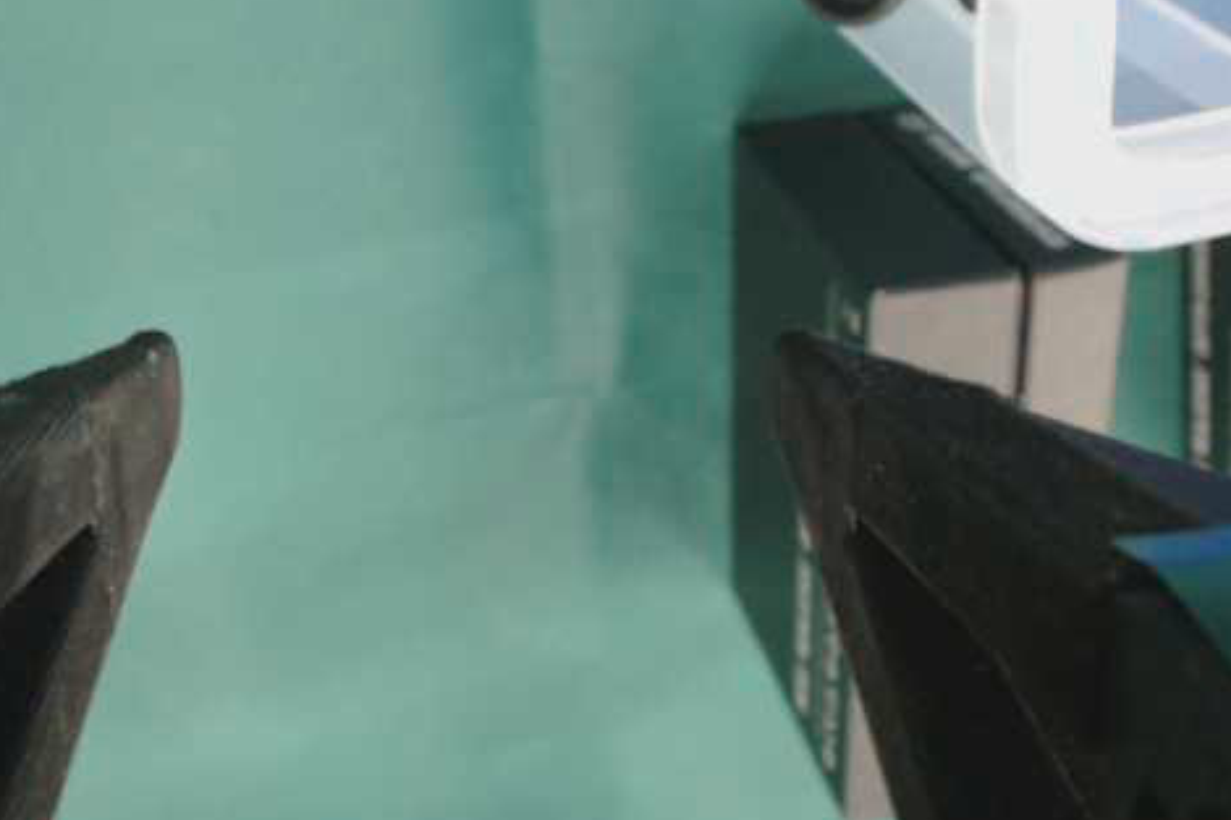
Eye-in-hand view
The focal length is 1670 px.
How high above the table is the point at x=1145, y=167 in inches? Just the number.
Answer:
6.4
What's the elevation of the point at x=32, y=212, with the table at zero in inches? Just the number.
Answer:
0.0
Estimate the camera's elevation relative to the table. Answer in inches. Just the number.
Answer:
14.1
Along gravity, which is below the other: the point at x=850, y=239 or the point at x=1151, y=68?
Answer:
point at x=850, y=239
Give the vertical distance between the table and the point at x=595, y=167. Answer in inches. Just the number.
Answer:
0.0
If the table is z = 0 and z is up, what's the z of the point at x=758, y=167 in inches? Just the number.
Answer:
0.7
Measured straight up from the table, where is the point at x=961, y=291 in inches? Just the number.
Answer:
3.4
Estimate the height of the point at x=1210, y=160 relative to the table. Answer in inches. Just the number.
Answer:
6.4
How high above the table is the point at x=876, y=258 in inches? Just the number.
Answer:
2.9
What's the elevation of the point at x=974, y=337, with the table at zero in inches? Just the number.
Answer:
3.5
